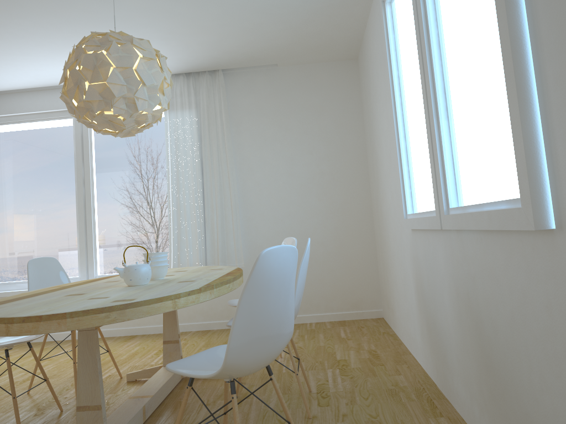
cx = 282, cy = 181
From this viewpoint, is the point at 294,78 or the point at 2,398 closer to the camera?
the point at 2,398

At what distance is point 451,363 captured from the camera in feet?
8.03

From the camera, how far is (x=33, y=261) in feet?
11.5

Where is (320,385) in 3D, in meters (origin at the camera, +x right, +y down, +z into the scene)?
(0.23, 1.24, 2.97)

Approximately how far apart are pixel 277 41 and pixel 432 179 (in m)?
2.69

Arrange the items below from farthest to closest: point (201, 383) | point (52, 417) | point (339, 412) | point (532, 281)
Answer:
point (201, 383) → point (52, 417) → point (339, 412) → point (532, 281)

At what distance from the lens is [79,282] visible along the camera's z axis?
3.15 m

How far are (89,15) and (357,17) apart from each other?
2.16 m

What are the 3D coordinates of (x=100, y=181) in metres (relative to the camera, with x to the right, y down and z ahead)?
(-1.99, 0.01, 5.34)

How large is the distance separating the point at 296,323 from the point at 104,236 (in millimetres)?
2252

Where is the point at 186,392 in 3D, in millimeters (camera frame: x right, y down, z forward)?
(-365, 800, 1853)

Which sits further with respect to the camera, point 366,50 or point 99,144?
point 99,144

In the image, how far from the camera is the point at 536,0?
1.27 metres

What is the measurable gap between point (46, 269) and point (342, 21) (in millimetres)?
3096

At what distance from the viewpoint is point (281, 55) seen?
4918mm

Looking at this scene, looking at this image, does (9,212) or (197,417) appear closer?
(197,417)

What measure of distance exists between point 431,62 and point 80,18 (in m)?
2.81

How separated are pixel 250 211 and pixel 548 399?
3887 mm

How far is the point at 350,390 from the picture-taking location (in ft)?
9.31

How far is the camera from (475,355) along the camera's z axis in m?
2.04

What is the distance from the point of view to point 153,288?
2348 millimetres

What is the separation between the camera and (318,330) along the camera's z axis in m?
4.55

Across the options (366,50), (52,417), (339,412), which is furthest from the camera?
(366,50)
